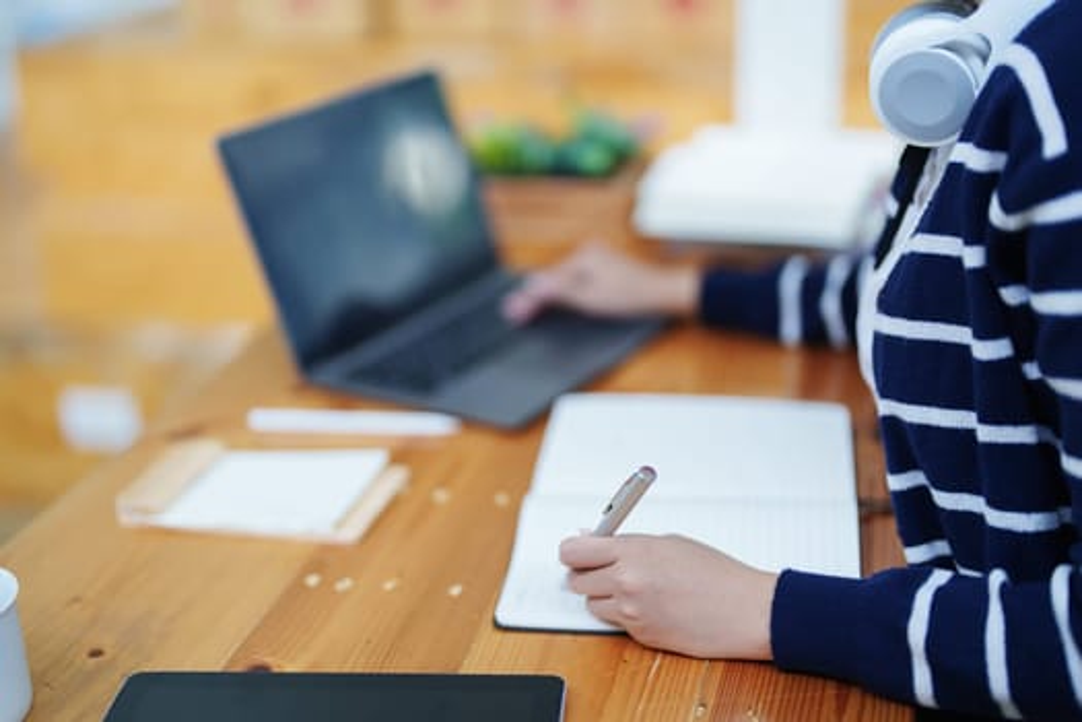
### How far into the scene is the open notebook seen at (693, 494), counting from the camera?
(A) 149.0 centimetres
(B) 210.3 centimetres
A

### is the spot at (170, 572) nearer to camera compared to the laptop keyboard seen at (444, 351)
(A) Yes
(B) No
A

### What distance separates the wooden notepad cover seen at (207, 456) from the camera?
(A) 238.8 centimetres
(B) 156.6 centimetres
B

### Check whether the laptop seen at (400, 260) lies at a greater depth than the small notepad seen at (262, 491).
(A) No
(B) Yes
B

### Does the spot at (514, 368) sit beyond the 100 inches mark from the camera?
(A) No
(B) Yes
A

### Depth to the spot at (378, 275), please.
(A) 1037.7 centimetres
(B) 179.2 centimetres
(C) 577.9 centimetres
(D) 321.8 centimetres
B

